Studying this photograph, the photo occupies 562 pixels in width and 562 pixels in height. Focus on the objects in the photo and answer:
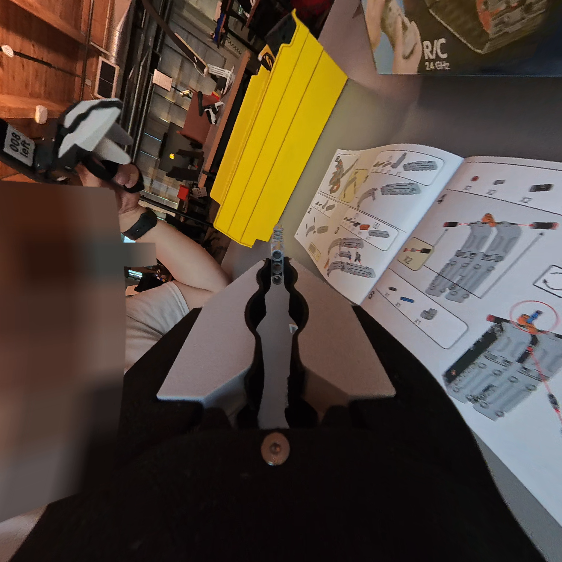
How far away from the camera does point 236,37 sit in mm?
4540

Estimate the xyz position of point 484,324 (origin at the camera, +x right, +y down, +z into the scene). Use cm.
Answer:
(10.6, 2.3, 12.5)

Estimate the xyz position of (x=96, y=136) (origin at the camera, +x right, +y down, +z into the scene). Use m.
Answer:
(-0.207, -0.162, 0.270)

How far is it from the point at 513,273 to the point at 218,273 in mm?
473

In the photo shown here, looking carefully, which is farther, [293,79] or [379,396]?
[293,79]

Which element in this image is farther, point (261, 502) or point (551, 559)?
point (551, 559)

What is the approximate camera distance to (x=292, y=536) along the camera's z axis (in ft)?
0.130

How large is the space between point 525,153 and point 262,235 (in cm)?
33.5

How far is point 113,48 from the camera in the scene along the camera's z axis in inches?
183.53

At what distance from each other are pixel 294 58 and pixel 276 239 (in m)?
0.293

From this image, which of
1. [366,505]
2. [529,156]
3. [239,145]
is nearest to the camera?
[366,505]

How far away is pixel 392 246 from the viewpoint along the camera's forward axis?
0.187 m

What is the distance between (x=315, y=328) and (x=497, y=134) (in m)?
0.171

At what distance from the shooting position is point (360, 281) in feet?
0.662

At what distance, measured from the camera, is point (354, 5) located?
0.387 metres

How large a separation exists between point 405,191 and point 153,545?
211 mm

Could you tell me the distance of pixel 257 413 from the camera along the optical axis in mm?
305

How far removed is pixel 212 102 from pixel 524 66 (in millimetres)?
2485

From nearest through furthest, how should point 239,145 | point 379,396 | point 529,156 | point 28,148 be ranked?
point 379,396
point 529,156
point 28,148
point 239,145

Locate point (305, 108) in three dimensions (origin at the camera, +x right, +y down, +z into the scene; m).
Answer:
(0.034, -0.241, 0.339)

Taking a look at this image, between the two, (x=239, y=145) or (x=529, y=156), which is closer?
(x=529, y=156)

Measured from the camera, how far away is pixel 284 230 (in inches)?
15.26

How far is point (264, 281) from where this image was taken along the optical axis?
0.126m
